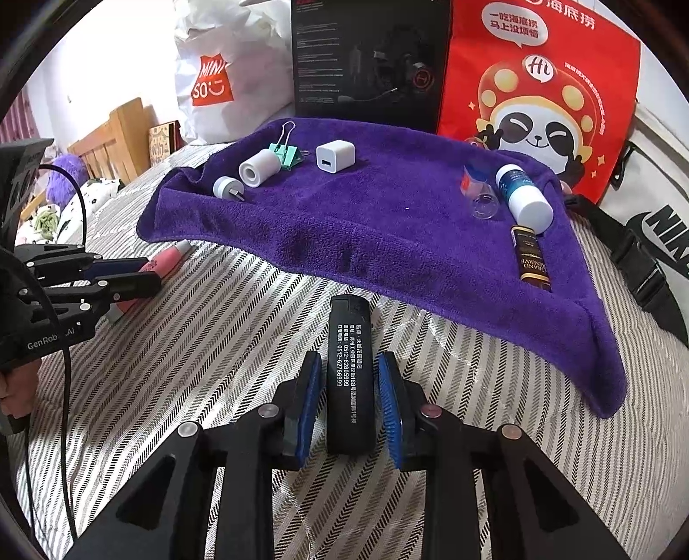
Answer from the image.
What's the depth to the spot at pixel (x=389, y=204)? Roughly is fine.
21 centimeters
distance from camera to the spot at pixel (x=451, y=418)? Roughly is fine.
7 centimeters
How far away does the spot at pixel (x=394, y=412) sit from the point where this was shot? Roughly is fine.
8 centimeters
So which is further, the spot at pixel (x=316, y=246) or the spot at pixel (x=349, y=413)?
the spot at pixel (x=316, y=246)
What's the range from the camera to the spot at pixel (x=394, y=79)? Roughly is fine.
26 centimeters
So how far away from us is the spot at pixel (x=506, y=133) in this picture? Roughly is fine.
22 centimeters
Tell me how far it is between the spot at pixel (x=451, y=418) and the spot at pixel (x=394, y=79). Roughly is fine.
35 centimeters
